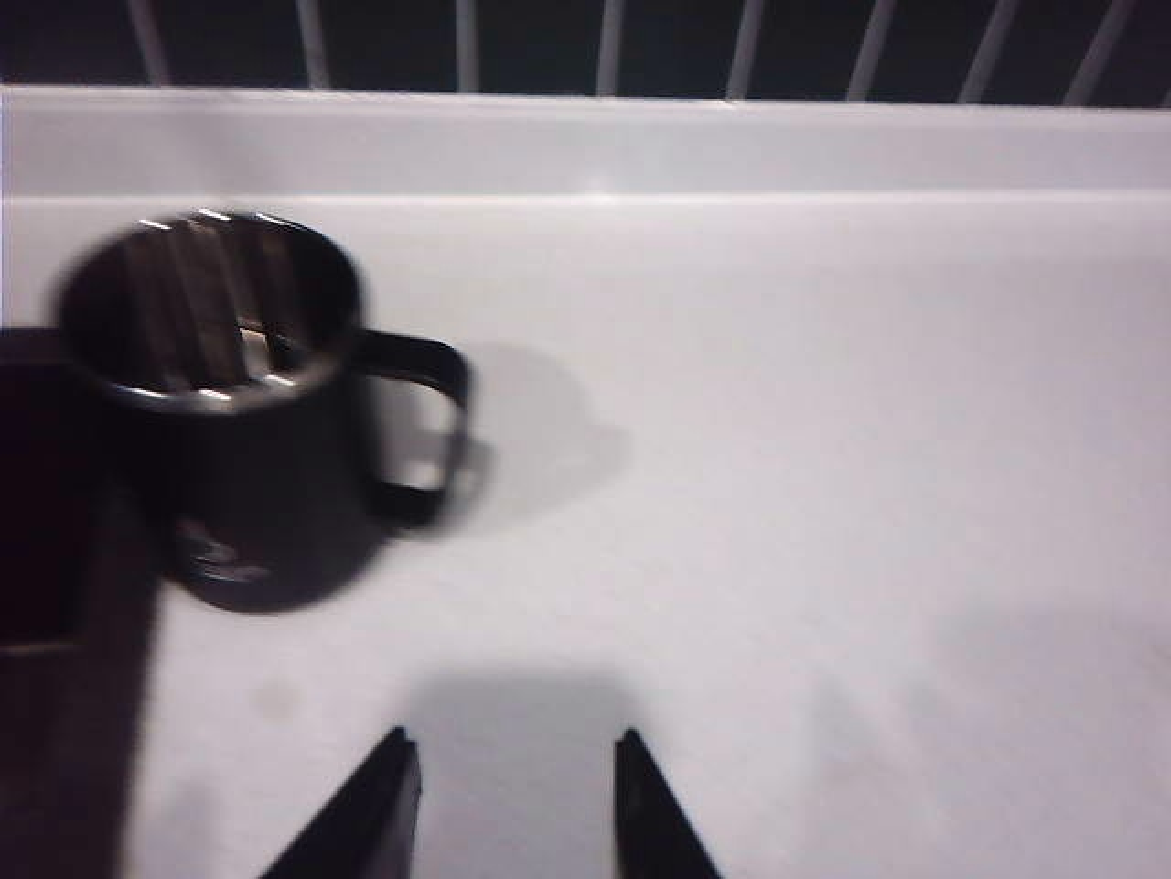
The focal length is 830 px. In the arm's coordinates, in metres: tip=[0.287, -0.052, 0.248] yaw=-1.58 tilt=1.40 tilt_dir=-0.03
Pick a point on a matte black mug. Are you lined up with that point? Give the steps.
Matte black mug: pixel (225, 348)
Where the gripper would land if it went straight down: below the image
Gap right in the image ~ -0.116 m
Gap up in the image ~ 0.187 m
Image right, in the arm's axes = (cos(yaw), sin(yaw)) = (cos(-1.58), sin(-1.58)) = (-0.009, -1.000)
Image up, in the arm's axes = (-sin(yaw), cos(yaw)) = (1.000, -0.009)
Move = gap right * image right + gap up * image up = -0.116 * (-0.009, -1.000) + 0.187 * (1.000, -0.009) = (0.188, 0.114) m
Goal = tip + move = (0.287, -0.052) + (0.188, 0.114) = (0.475, 0.062) m
Distance to move = sqrt(0.188**2 + 0.114**2) = 0.220 m
Lined up (within 0.02 m)? 0.220 >= 0.02, so no
